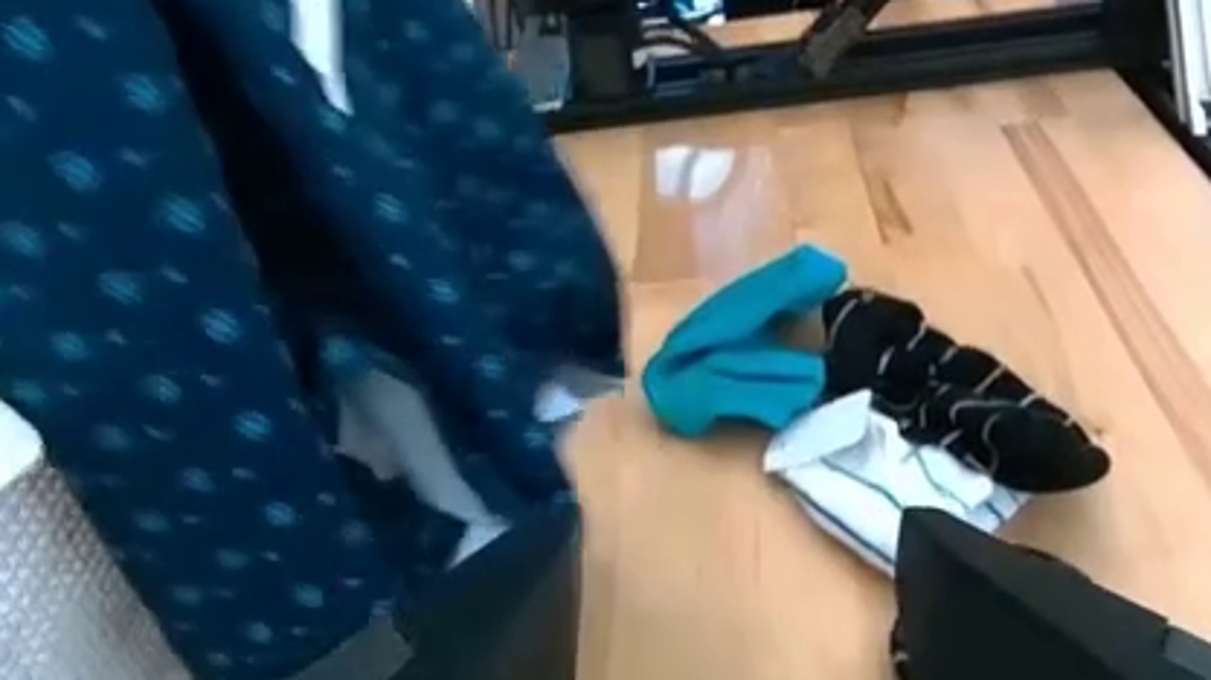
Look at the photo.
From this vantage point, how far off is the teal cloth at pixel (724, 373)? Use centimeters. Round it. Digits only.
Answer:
47
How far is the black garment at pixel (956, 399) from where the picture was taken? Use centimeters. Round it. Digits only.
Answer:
40
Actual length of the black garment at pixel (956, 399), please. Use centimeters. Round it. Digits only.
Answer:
14
